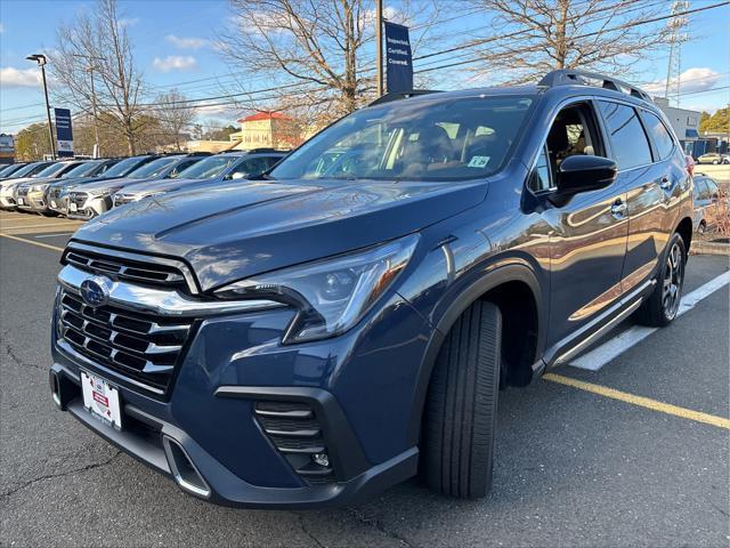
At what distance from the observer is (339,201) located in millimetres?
2174

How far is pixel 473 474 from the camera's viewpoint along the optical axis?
7.16ft

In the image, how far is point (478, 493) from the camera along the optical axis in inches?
88.0

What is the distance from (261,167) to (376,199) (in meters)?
8.38

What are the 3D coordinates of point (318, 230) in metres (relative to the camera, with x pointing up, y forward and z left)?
(0.15, 1.81, 0.15)

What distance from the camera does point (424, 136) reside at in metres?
2.99

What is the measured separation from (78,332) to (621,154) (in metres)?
3.30

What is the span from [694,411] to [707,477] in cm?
77

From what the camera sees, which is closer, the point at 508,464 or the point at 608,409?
the point at 508,464

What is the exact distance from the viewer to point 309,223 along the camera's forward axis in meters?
1.86

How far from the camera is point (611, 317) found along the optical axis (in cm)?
343

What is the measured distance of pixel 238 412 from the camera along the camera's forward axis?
1685 millimetres

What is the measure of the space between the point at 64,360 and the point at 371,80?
1882 cm

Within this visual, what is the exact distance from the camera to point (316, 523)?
7.18ft

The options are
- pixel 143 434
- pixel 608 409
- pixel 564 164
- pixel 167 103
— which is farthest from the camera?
pixel 167 103

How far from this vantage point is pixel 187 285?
1736mm

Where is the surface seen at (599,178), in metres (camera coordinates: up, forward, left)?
(0.45, 2.55, -1.11)

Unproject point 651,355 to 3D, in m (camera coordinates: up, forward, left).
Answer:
(-0.62, 4.11, -2.18)

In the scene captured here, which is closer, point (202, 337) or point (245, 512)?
point (202, 337)

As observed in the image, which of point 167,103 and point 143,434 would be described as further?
point 167,103

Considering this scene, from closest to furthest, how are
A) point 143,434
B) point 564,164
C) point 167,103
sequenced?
point 143,434 < point 564,164 < point 167,103

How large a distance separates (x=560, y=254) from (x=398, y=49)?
1281cm

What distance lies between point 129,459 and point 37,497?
1.33 feet
